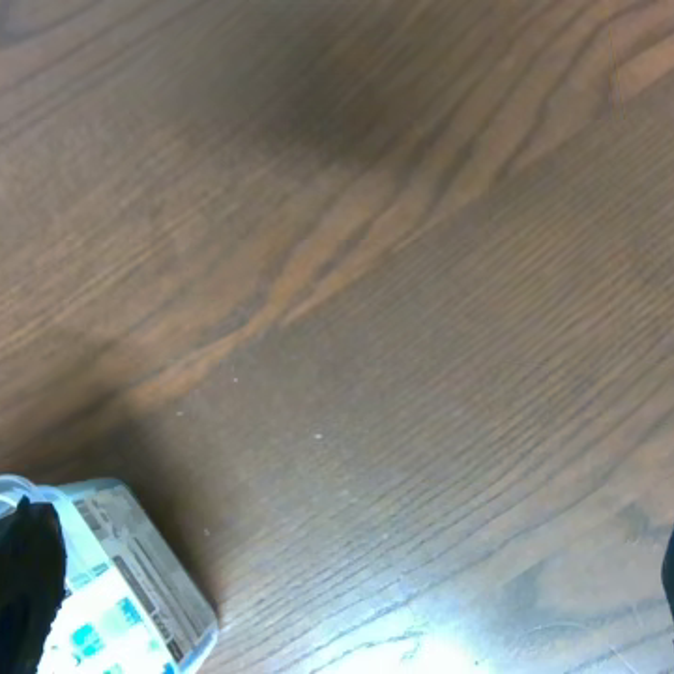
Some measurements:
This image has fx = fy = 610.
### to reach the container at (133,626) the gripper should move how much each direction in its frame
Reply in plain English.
In the tool frame, the container is offset from the fingertips by 0.105 m to the left, 0.164 m down and 0.123 m forward.

